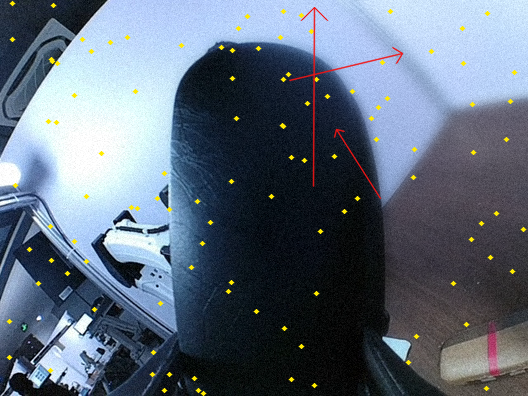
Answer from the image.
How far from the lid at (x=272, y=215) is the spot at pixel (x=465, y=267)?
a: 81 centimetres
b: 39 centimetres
b

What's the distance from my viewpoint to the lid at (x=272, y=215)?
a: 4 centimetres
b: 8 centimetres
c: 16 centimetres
b

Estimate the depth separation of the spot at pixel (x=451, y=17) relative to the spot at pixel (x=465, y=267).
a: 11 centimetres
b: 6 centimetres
a

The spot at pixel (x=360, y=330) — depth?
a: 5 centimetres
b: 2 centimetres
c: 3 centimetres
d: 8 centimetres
d

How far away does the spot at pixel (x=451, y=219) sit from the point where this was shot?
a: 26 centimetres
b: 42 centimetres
b

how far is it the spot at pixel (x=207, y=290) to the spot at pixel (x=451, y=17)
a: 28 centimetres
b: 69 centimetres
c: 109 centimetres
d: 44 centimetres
b

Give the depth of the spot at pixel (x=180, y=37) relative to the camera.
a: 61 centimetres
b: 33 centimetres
a

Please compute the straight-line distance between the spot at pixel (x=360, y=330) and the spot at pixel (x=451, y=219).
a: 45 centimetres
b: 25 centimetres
a

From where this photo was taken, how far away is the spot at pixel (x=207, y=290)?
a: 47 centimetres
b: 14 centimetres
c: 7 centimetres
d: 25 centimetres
c

